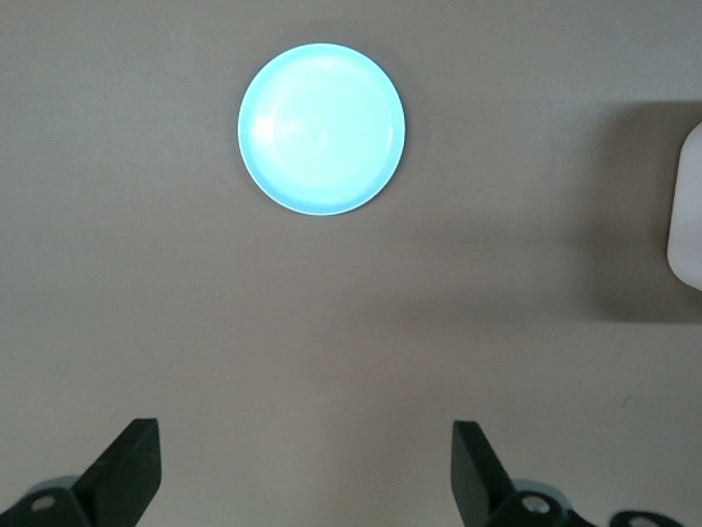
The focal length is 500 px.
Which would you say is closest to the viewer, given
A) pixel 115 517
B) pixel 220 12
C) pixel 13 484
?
pixel 115 517

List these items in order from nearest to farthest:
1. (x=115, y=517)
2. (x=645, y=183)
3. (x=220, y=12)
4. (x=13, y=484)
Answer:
1. (x=115, y=517)
2. (x=220, y=12)
3. (x=645, y=183)
4. (x=13, y=484)

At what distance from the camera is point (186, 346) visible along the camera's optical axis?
24.17 inches

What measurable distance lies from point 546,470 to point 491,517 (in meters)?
0.621

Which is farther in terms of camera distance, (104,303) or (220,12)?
(104,303)

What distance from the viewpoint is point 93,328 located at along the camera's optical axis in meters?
0.609

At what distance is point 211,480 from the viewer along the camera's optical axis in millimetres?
649

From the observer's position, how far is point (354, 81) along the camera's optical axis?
54.7 centimetres

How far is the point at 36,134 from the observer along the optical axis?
56.5 centimetres

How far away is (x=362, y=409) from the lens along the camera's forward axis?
24.82 inches

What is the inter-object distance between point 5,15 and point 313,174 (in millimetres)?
389

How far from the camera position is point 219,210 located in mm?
583

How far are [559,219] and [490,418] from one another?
262mm

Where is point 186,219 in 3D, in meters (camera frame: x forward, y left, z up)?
(0.585, 0.197, 0.053)

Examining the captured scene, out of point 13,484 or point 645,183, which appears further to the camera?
point 13,484

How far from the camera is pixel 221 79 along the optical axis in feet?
1.821

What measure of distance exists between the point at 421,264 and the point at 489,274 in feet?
0.270

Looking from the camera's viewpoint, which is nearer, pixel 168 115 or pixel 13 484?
pixel 168 115

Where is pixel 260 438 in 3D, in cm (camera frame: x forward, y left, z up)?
(63.7, 11.8, -22.6)

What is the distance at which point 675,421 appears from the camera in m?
0.634

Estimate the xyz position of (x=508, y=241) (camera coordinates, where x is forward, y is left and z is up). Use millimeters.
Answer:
(590, -185, 27)

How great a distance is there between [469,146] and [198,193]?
32.0 centimetres

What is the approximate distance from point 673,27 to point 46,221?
2.461 feet
